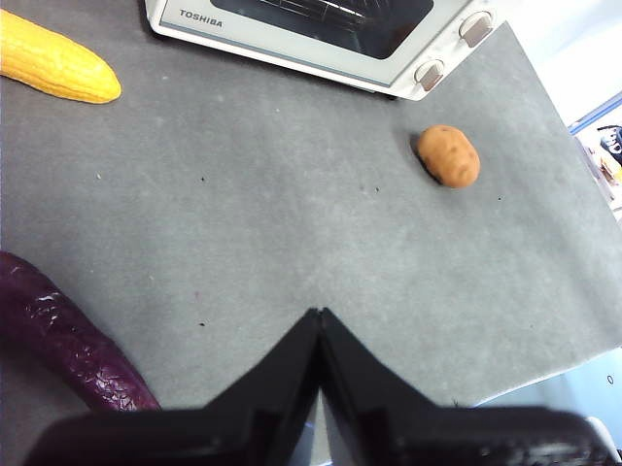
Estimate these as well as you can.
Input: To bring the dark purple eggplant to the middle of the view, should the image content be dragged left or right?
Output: Right
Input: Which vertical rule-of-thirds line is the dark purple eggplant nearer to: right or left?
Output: Left
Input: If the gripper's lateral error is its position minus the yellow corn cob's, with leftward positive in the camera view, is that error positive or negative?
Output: Negative
